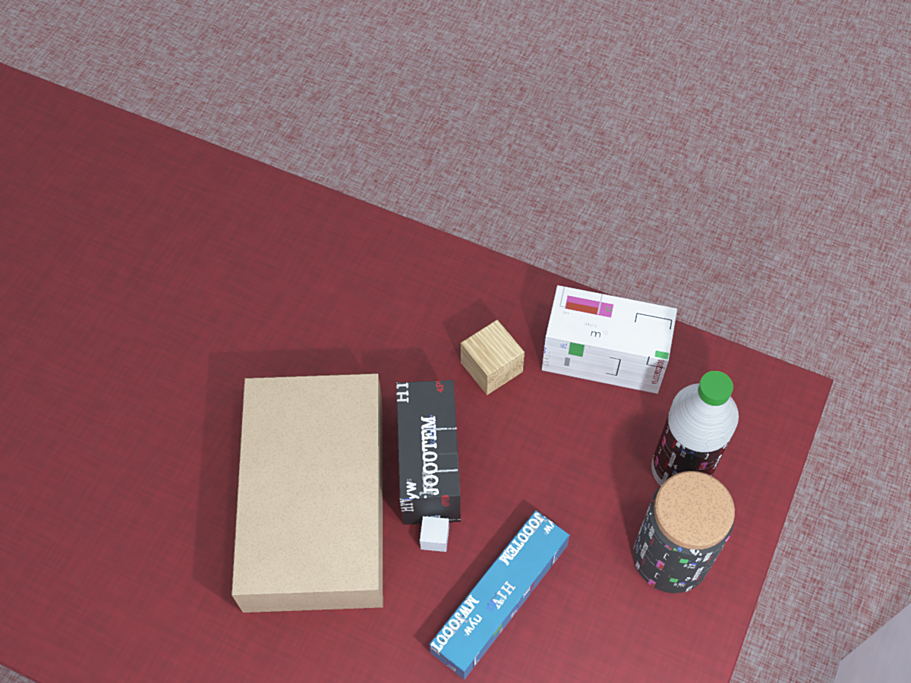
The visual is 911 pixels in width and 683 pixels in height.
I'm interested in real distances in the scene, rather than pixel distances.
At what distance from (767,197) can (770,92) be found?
0.296 m

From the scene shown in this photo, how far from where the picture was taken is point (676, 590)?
1.156 m

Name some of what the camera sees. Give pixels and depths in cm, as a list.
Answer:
- bottle [697,428]: 109.2 cm
- jar [683,531]: 104.8 cm

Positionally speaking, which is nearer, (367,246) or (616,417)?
(616,417)

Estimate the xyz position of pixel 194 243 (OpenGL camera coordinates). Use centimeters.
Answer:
(-31.2, 11.7, -138.1)

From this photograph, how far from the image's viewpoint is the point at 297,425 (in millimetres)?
1196

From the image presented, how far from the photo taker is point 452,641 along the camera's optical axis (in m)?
1.114

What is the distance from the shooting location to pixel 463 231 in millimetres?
2472

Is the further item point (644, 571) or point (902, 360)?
point (902, 360)

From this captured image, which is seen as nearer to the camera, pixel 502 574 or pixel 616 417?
pixel 502 574

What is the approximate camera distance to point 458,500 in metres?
1.154

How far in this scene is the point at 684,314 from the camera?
2.369 m

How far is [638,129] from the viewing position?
8.526 feet

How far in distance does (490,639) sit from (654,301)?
1.367 metres

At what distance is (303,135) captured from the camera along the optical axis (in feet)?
8.535

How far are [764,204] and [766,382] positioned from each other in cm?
130.0

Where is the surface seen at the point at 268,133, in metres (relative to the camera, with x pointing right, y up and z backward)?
(-0.422, 0.468, -2.605)

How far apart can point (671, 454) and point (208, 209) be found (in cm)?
63.6
